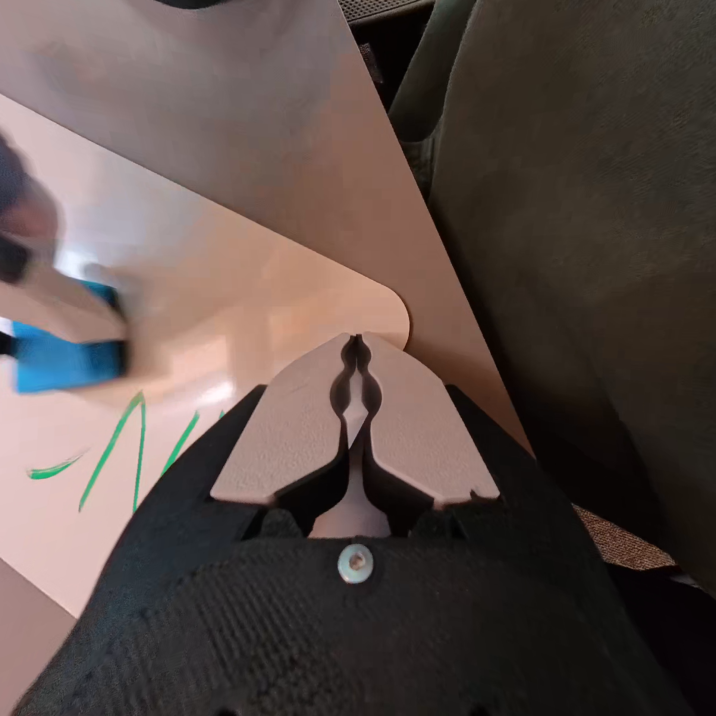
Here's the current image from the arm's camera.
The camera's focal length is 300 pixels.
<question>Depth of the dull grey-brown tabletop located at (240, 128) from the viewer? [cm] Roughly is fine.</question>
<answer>~16 cm</answer>
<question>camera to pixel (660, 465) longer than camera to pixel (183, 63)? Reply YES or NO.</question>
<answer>NO</answer>
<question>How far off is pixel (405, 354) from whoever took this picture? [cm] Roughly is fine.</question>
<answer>~11 cm</answer>
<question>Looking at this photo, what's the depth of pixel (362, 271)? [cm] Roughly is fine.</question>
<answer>~15 cm</answer>
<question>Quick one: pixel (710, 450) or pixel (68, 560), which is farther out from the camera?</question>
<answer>pixel (68, 560)</answer>
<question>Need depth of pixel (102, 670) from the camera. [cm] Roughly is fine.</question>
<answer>~4 cm</answer>
